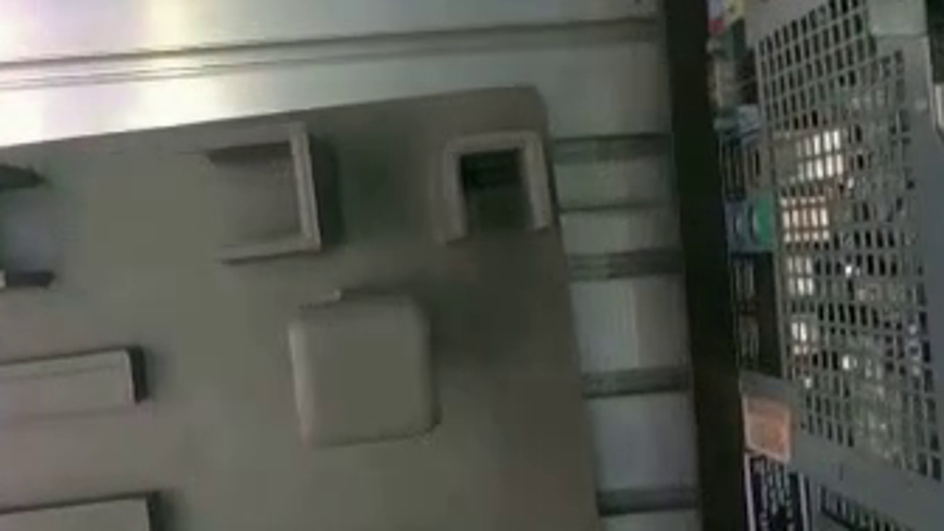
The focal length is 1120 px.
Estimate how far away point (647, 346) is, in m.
0.37
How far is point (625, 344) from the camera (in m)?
0.37
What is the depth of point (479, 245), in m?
0.37
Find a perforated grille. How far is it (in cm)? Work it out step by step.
Pixel: (835, 94)
Endpoints: (824, 4), (868, 454)
Size in pixels = sqrt((868 - 824)^2 + (454 - 4)^2) = 452 px
True size: about 11.1 cm
Depth = focal length * true size / size in pixels = 1120 * 11.1 / 452 = 27.5 cm
